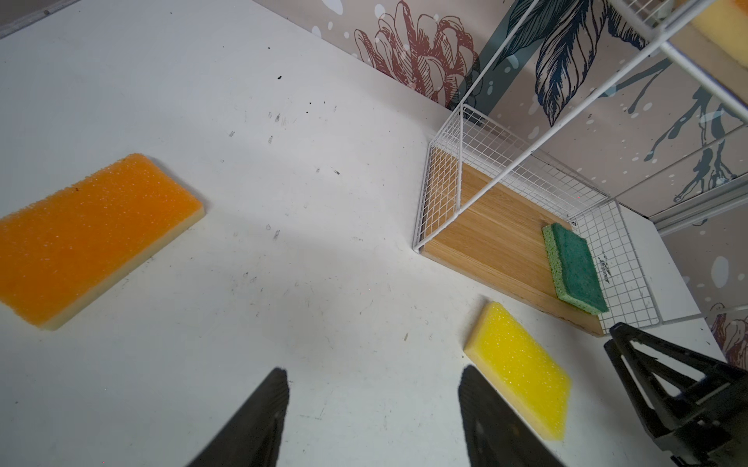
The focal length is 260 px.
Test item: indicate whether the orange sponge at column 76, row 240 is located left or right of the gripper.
left
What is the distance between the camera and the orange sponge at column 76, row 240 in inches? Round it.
7 inches
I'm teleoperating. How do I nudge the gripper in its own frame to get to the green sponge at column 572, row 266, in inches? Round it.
right by 11 inches, down by 5 inches, forward by 10 inches
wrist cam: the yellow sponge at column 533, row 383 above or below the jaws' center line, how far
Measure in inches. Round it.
down by 7 inches
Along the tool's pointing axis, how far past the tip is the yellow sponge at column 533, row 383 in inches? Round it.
4 inches
